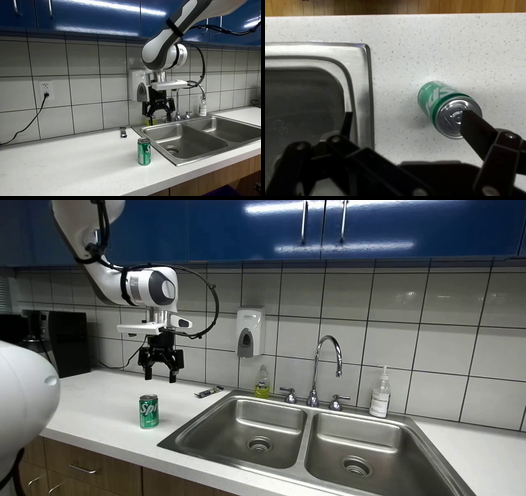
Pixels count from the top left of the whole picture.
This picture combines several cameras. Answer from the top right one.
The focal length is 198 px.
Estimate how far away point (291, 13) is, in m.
1.13
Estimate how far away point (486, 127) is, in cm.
12.7
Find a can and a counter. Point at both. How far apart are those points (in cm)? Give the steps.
Can: at (447, 108), depth ≈ 23.4 cm
Counter: at (401, 54), depth ≈ 31.8 cm
Offset across the image ≈ 9.1 cm
Depth offset = 31.8 − 23.4 = 8.4 cm
Total distance = √(offset across the image² + depth offset²) = √(9.1² + 8.4²) = 12.4 cm
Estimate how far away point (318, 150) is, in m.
0.11
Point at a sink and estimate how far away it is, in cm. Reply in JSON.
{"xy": [359, 71], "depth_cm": 32.3}
